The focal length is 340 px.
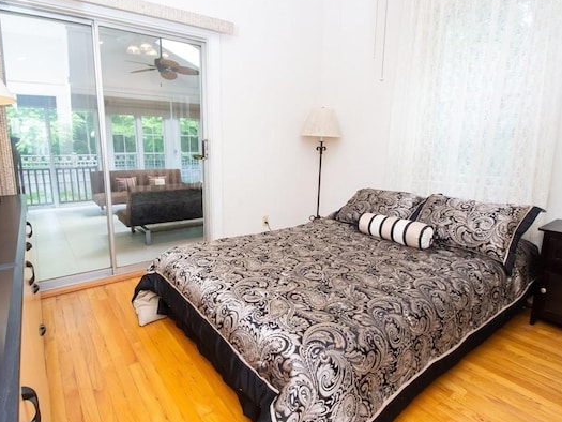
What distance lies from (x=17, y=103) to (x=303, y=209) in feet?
9.78

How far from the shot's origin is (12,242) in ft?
4.34

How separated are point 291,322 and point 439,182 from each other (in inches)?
87.2

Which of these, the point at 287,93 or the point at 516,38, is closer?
the point at 516,38

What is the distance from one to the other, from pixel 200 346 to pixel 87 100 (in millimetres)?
2124

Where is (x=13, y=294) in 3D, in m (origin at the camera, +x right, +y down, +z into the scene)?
(-0.75, 0.23, 0.91)

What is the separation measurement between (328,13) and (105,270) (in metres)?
3.58

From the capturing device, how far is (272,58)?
360cm

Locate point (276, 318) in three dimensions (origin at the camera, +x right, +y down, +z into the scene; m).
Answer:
(-0.02, 0.45, 1.42)

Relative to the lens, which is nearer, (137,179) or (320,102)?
(137,179)

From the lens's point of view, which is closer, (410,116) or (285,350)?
(285,350)

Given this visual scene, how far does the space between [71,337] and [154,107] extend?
6.44ft

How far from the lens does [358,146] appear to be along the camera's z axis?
3.72 m

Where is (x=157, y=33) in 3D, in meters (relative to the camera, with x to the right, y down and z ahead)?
(-1.07, -1.53, 2.88)

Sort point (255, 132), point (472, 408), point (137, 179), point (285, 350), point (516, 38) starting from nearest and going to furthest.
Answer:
point (285, 350), point (472, 408), point (516, 38), point (137, 179), point (255, 132)

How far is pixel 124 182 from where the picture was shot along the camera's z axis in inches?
115

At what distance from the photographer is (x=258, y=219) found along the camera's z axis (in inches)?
150

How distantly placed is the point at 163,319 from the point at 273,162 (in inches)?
82.5

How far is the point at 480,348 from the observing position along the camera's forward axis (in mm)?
2197

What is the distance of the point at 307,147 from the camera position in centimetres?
408

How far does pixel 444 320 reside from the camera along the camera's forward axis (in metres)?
1.72

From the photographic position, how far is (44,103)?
2475mm

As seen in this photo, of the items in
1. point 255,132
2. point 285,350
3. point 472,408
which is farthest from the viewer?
point 255,132
